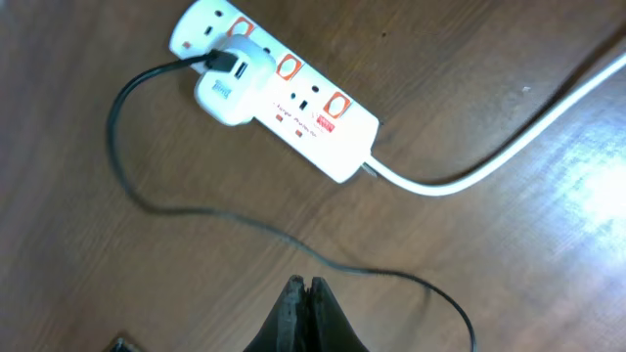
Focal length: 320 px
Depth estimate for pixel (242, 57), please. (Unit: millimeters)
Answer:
About 249 millimeters
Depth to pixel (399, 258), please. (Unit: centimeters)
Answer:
About 31.6 centimeters
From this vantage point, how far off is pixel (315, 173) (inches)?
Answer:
About 12.4 inches
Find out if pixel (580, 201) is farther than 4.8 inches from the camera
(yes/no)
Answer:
Yes
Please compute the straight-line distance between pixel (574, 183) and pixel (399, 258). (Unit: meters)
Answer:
About 0.168 meters
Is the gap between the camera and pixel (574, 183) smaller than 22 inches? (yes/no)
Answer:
Yes
